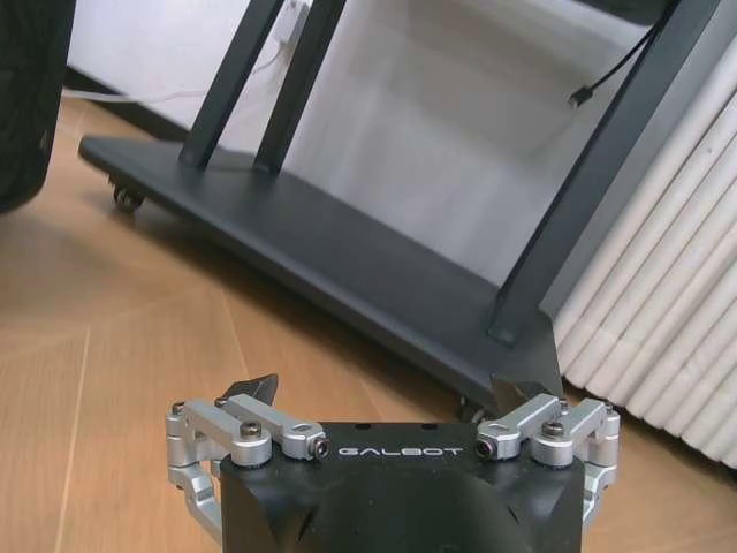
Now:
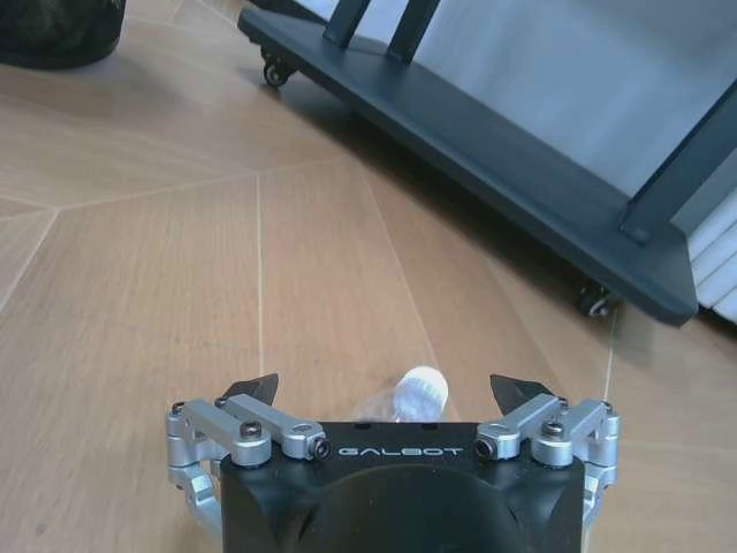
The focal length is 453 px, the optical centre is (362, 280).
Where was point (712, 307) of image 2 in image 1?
[584, 387]
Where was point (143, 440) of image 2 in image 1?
out of view
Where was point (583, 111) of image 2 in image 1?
[446, 209]
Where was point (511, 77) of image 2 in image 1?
[378, 182]
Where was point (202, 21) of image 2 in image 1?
hidden
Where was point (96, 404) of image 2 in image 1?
out of view
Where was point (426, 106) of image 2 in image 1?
[291, 224]
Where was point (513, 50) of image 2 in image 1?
[376, 157]
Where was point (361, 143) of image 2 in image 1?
[226, 265]
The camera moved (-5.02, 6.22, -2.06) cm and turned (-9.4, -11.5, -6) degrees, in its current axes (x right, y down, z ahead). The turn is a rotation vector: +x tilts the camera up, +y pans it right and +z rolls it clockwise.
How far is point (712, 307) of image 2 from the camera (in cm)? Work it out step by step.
Match in image 1: (584, 387)
Lens distortion: small
Corrected for the turn = (584, 387) rotated by (9.4, 11.5, 6) degrees = (691, 349)
Disparity in y = 349 − 307 = 42 px
Pixels from centre = 349 − 280 = 69 px
Depth = (focal length × move down − pixels from centre × move ahead) ÷ disparity = (453 × 6.22 − 69 × (-2.06)) ÷ 42 = (2817.66 − (-142.14)) ÷ 42 = 2959.8 ÷ 42 = 70.5 cm
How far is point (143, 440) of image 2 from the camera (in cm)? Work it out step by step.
Match in image 1: out of view, so can't triangulate
Estimated depth ≈ 21.3 cm
